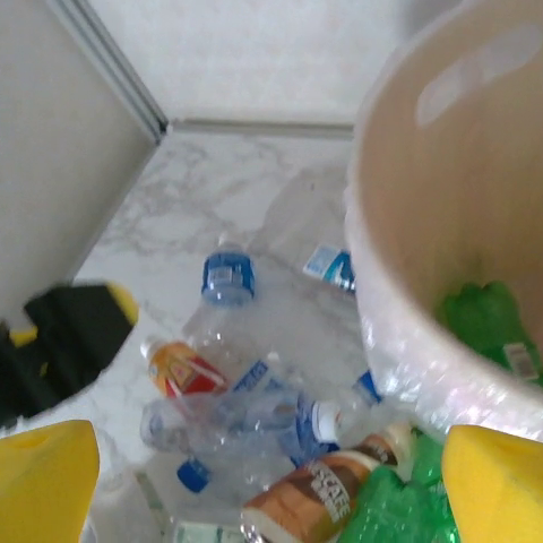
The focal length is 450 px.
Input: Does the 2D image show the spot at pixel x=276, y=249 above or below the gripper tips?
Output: above
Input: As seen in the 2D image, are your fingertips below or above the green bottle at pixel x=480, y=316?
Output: below
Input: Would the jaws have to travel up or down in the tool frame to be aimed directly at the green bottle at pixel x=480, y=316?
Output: down
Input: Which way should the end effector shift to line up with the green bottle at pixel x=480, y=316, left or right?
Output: right
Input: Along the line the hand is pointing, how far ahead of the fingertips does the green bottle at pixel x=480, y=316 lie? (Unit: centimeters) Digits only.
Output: 27.1
